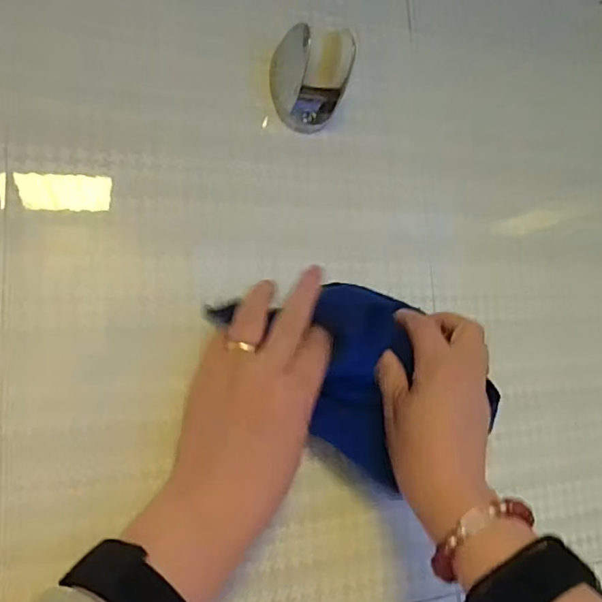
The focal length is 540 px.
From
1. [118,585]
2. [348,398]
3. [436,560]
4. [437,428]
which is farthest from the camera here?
[348,398]

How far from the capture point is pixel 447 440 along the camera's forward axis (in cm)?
31.3

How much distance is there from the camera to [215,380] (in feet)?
0.980

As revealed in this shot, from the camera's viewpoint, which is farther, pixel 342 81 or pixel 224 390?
pixel 342 81

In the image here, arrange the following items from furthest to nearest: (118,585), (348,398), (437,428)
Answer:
(348,398), (437,428), (118,585)

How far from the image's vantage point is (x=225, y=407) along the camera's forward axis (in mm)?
293

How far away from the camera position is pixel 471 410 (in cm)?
32.9

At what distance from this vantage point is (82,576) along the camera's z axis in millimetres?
244

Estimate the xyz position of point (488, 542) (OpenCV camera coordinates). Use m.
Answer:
(0.094, 0.121, 0.270)

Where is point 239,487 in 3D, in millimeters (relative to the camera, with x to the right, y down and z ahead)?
(-32, 96, 278)

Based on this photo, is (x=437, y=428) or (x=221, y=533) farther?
(x=437, y=428)

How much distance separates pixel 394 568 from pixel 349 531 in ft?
0.140

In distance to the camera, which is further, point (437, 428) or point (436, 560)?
point (437, 428)

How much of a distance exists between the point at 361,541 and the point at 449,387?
0.136m

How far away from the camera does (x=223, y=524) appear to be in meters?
0.272

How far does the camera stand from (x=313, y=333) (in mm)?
320

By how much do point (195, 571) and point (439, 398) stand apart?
0.164 m

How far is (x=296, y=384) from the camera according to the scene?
0.981 ft

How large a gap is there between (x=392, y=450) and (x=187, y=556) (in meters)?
0.132

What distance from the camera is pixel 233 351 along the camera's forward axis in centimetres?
30.2

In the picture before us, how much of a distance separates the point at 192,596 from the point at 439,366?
18.7 centimetres

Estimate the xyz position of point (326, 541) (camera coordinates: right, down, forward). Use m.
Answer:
(0.017, 0.165, 0.370)

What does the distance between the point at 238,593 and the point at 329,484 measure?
0.293 ft
